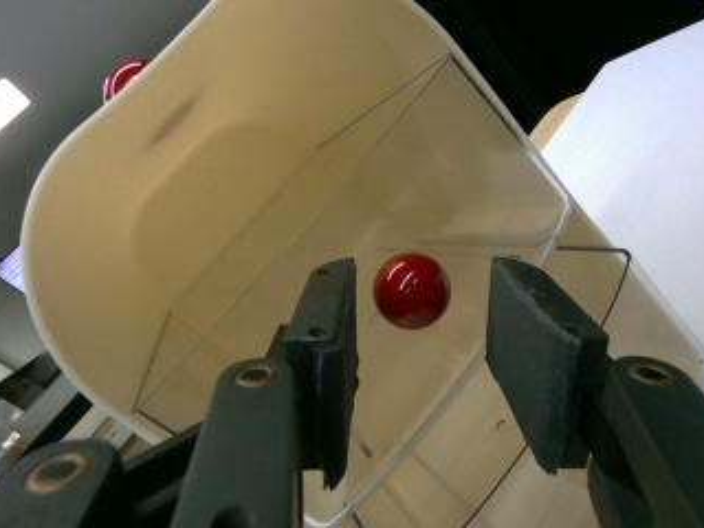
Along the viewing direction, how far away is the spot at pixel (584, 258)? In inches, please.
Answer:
5.8
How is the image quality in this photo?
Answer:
The picture is somewhat soft and low in resolution, but it is lit well enough to make out the main objects.
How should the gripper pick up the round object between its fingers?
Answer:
Close evenly around its middle, gently, so it doesn't roll away.
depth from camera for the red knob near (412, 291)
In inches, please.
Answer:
3.7
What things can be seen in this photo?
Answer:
A shiny red ball, a clear plastic box, a cream-coloured bin, a white sheet or panel and dark gripper fingers are in view.
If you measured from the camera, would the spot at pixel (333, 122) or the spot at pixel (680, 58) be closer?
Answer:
spot at pixel (333, 122)
